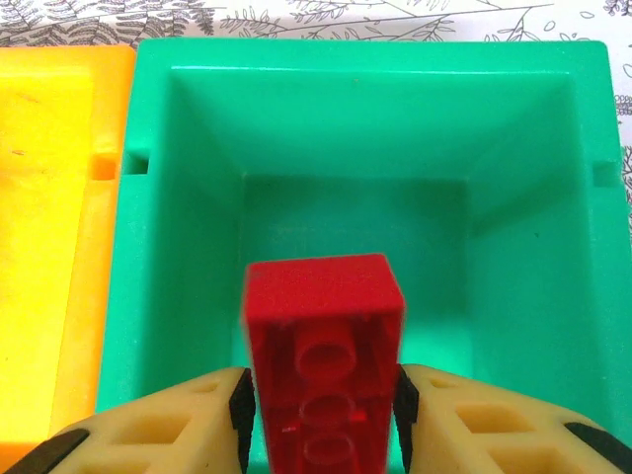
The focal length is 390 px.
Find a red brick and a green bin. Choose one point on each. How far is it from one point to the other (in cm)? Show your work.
Red brick: at (324, 315), depth ≈ 7.1 cm
Green bin: at (534, 246), depth ≈ 10.8 cm
Difference across the image ≈ 6.1 cm
Depth difference = 10.8 − 7.1 = 3.7 cm
Distance = √(difference across the image² + depth difference²) = √(6.1² + 3.7²) = 7.1 cm
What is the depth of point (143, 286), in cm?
8.9
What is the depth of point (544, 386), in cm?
10.1
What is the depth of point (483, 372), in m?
0.143
